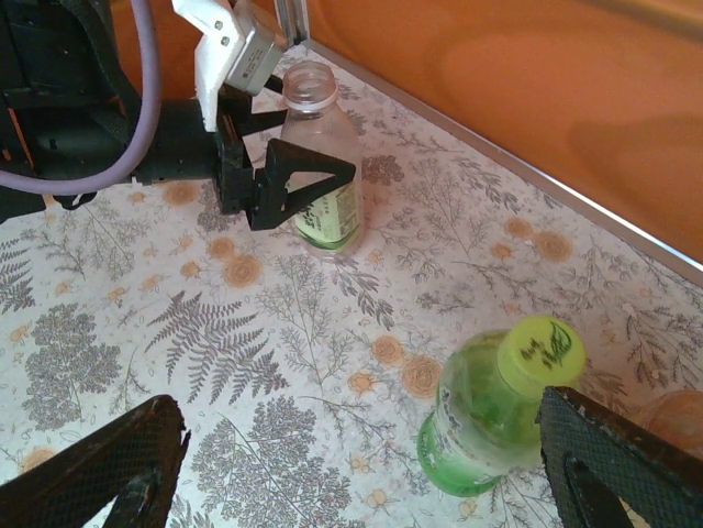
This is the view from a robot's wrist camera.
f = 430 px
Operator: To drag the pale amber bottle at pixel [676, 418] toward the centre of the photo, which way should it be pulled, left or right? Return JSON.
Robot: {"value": "left"}
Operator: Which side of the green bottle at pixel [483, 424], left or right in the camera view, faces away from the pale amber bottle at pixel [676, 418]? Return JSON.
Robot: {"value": "left"}
